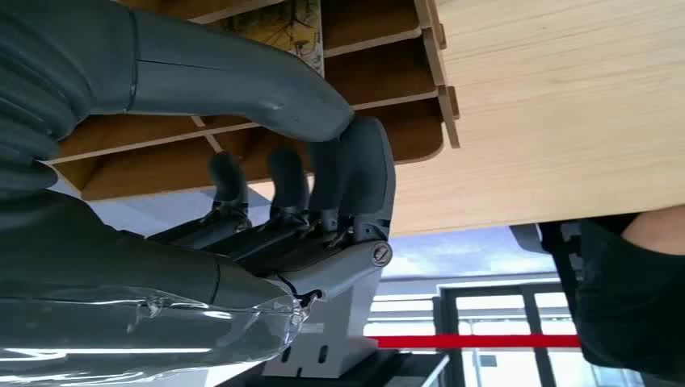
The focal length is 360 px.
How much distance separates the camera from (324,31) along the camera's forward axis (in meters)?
0.176

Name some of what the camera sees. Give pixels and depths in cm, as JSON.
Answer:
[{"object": "patterned card", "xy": [279, 27], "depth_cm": 16.8}]

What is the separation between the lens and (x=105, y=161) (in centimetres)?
23.8

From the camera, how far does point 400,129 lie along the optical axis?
0.715 ft

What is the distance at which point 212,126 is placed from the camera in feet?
0.625

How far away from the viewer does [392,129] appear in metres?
0.219

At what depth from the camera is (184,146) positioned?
0.231 metres

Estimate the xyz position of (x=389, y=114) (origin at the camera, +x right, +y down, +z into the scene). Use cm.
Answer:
(2.9, -4.9, 22.4)

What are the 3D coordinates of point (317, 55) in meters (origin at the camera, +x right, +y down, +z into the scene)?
(-0.011, -0.063, 0.164)

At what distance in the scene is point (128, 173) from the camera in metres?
0.229

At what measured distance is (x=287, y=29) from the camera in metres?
0.167
